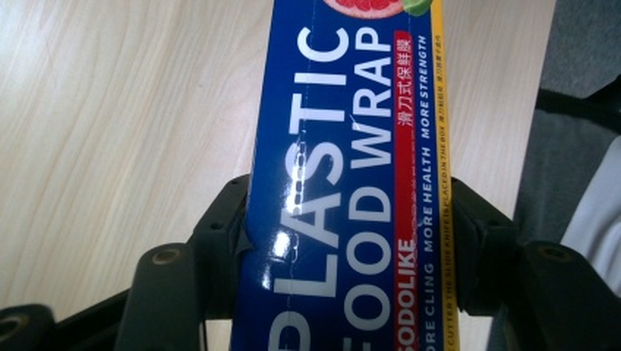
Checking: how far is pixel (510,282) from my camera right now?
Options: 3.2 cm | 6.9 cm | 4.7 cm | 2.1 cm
6.9 cm
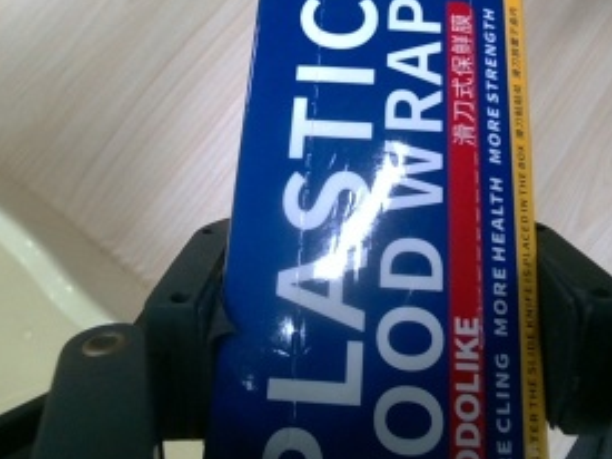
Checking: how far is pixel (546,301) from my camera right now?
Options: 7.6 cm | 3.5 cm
7.6 cm
